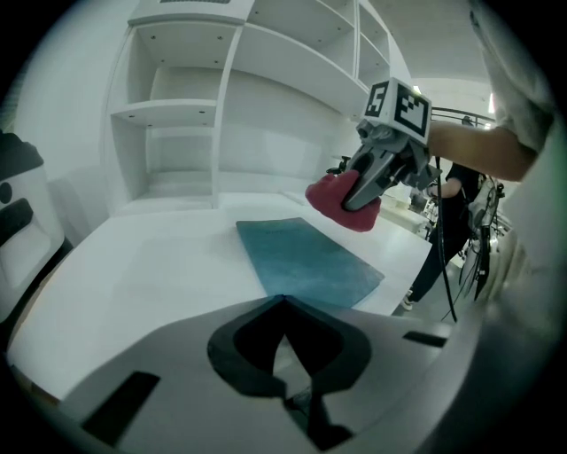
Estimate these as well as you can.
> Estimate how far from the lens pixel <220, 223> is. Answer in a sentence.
The range from the camera to pixel <220, 223> is 25.7 cm.
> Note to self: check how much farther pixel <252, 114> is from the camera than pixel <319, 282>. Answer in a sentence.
Along the optical axis, pixel <252, 114> is offset behind pixel <319, 282> by 31.0 cm.
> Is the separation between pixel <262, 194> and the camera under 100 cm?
Yep.
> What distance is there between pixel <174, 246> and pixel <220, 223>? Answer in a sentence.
In the real scene, pixel <174, 246> and pixel <220, 223> are separated by 10.4 cm, point to point.
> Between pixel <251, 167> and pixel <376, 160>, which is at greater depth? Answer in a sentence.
Comparing pixel <251, 167> with pixel <376, 160>, the object at greater depth is pixel <251, 167>.
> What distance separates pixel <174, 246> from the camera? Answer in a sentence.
Relative to the camera, pixel <174, 246> sits at a depth of 16.7 cm.
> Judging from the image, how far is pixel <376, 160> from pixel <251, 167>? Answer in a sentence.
Pixel <376, 160> and pixel <251, 167> are 52.2 cm apart.
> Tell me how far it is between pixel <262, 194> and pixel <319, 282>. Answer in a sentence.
distance from pixel <262, 194> to pixel <319, 282> is roughly 48.0 cm
